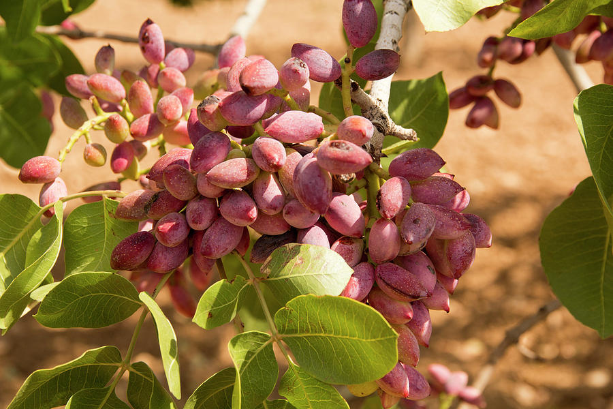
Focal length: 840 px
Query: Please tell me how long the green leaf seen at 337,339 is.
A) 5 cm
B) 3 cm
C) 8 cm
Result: A
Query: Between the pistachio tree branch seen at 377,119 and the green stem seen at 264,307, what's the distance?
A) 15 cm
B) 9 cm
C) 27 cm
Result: B
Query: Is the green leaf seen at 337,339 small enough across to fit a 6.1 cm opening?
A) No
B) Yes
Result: B
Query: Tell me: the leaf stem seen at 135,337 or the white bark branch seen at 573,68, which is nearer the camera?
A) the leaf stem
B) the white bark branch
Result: A
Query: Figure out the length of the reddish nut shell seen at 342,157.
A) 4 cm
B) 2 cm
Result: B
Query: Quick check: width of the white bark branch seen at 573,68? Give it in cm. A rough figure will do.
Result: 1 cm.
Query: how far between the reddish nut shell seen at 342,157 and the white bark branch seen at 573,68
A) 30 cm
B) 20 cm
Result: A
